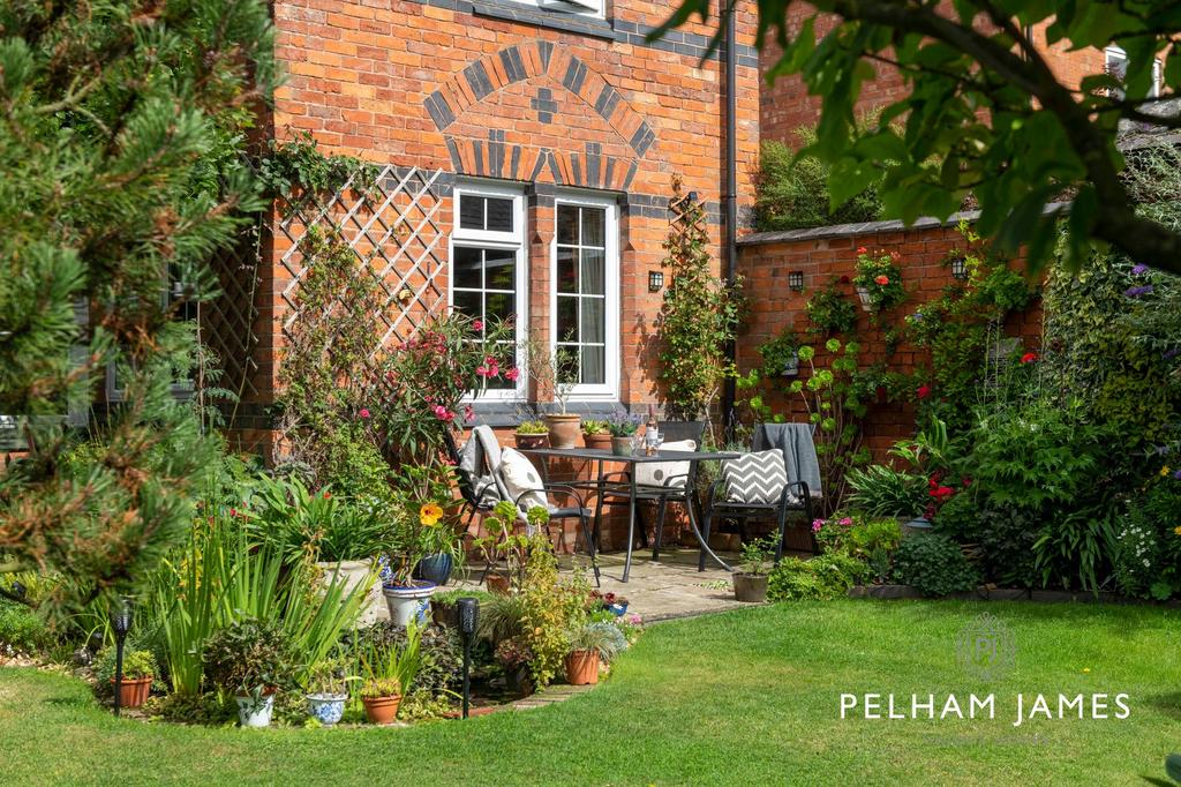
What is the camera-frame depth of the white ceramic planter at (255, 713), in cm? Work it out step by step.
Opposite edges: (236, 702), (274, 702)
True size parallel to the image plane ≈ 14.3 cm
Size in pixels = 274 − 236 = 38 px
Focal length ≈ 1340 px
Distance = focal length × true size / size in pixels = 1340 × 14.3 / 38 = 504.3 cm
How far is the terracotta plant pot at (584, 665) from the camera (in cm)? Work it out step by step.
Opposite edges: (582, 649), (582, 685)
True size parallel to the image plane ≈ 15.1 cm
Size in pixels = 685 − 649 = 36 px
Distance = focal length × true size / size in pixels = 1340 × 15.1 / 36 = 562.1 cm
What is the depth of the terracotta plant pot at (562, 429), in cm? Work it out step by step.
Opposite edges: (548, 431), (582, 431)
True size parallel to the image plane ≈ 24.0 cm
Size in pixels = 582 − 548 = 34 px
Distance = focal length × true size / size in pixels = 1340 × 24.0 / 34 = 945.9 cm
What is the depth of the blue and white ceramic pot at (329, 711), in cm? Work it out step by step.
Opposite edges: (307, 699), (346, 699)
True size parallel to the image plane ≈ 14.9 cm
Size in pixels = 346 − 307 = 39 px
Distance = focal length × true size / size in pixels = 1340 × 14.9 / 39 = 511.9 cm
